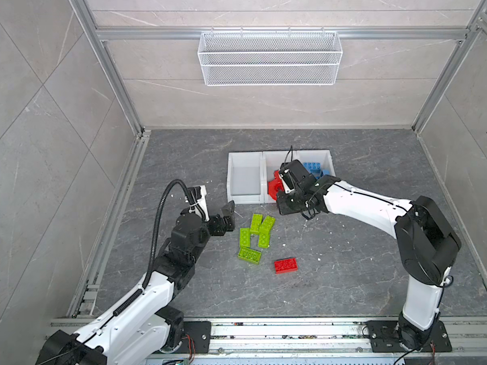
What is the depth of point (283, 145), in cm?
117.5
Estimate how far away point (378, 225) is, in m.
0.563
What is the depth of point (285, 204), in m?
0.828
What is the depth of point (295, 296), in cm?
81.9
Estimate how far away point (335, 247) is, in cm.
91.0
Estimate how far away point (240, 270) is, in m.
0.863
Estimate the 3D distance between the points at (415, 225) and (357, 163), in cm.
64.6
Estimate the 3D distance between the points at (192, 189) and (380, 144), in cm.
80.6
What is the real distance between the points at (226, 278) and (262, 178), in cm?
32.4
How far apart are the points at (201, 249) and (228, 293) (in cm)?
21.6
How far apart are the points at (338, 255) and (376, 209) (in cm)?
39.9
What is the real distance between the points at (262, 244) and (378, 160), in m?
0.561
